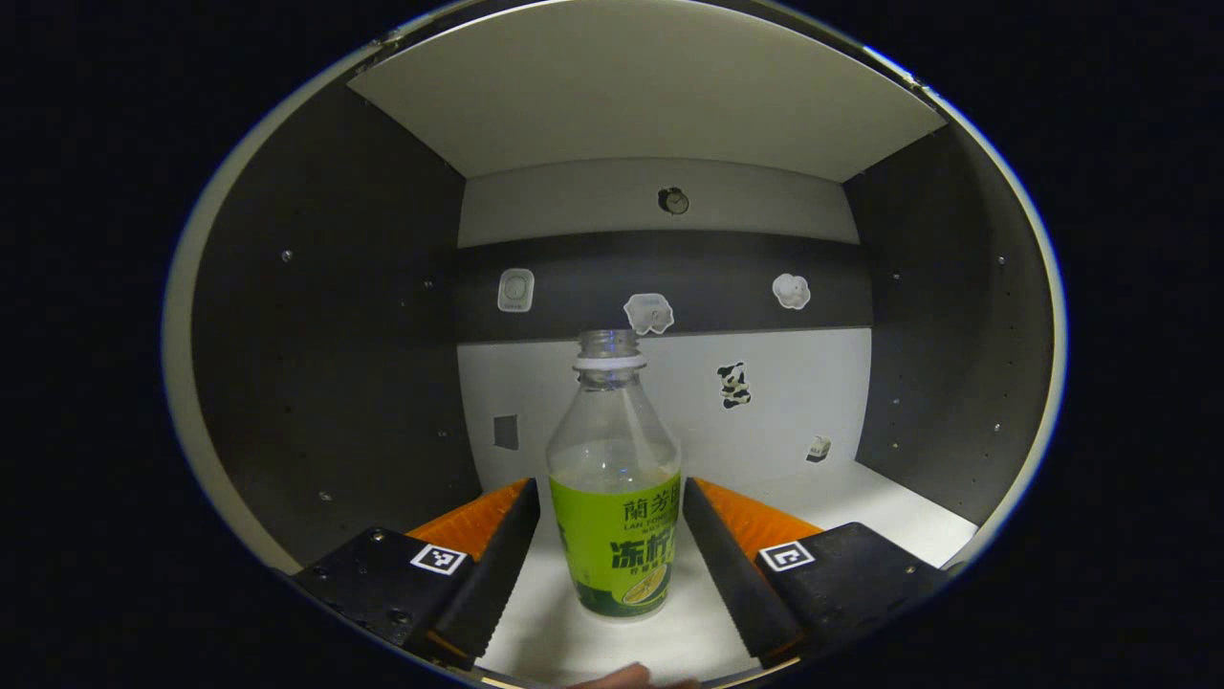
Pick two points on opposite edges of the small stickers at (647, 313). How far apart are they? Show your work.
Real size ≈ 4.2 cm
Opposite edges: (627, 315), (673, 312)
Size in the image = sqrt((673 - 627)^2 + (315 - 312)^2) = 46 px
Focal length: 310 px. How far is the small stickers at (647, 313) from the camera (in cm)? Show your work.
Distance from the camera = focal length * real size / size in the image = 310 * 4.2 / 46 = 28.3 cm
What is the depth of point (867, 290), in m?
0.270
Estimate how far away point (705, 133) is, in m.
0.220
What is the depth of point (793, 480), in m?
0.281
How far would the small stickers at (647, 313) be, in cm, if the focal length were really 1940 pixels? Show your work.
Distance from the camera = focal length * real size / size in the image = 1940 * 4.2 / 46 = 177.1 cm
